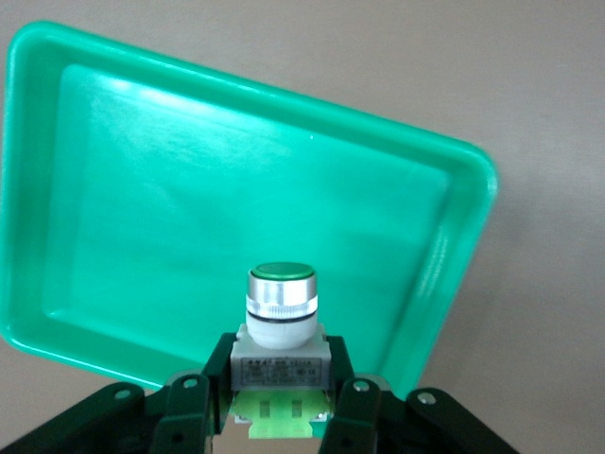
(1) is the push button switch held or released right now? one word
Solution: held
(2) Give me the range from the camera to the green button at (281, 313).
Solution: Somewhere near 13.2 centimeters.
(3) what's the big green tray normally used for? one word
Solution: holding
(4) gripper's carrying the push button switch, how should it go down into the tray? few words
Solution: lower gently, then release
